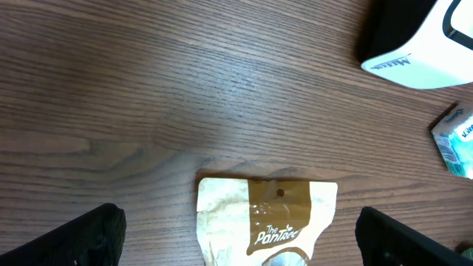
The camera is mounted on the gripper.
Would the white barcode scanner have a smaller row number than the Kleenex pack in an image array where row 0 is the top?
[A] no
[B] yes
[B]
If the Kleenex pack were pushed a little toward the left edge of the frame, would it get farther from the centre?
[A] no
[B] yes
[A]
